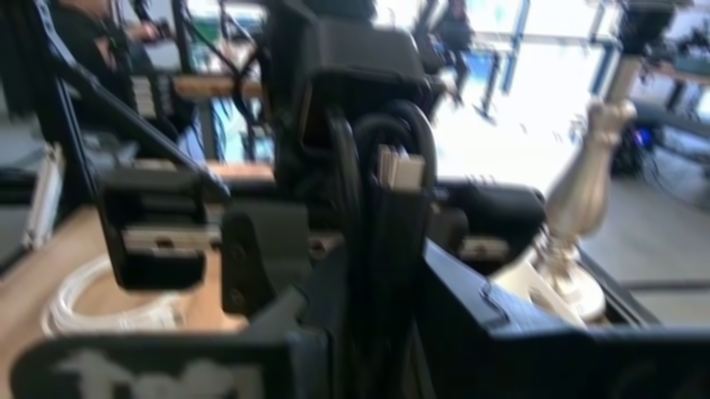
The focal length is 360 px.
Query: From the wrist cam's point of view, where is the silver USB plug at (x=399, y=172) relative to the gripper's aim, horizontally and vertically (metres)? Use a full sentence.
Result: Along its own axes, the gripper should go toward the silver USB plug at (x=399, y=172) by 0.000 m right and 0.032 m up.
